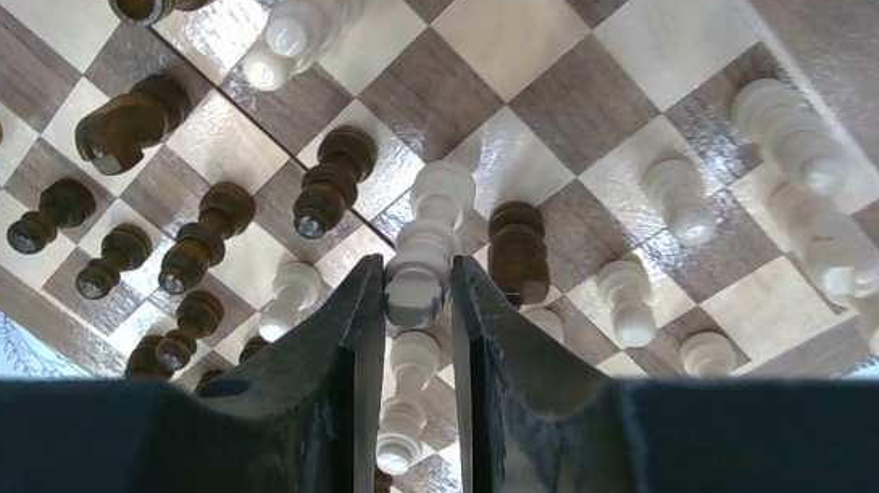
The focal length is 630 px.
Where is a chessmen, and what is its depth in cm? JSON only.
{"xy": [228, 207], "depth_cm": 19.4}
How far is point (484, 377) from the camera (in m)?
0.09
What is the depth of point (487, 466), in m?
0.08
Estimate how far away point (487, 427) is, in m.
0.08
